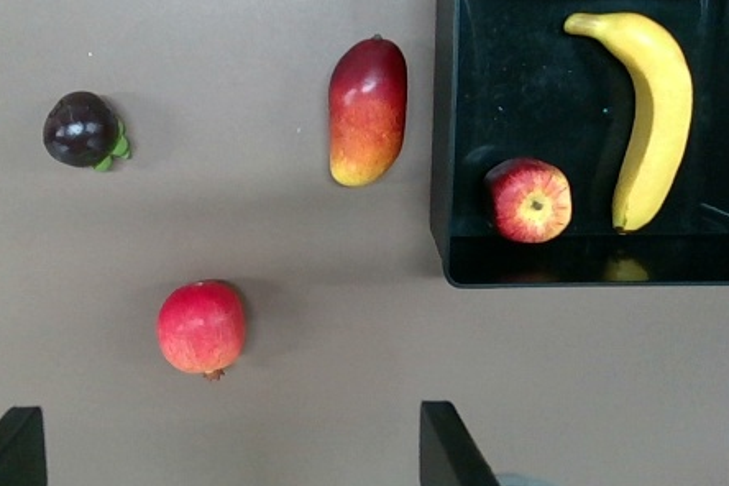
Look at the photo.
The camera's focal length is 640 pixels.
**Does the box @ (449, 122) lie closer than 10 cm to the tips of the claw?**
no

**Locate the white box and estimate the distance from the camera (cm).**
not in view

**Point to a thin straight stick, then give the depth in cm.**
thin straight stick not found

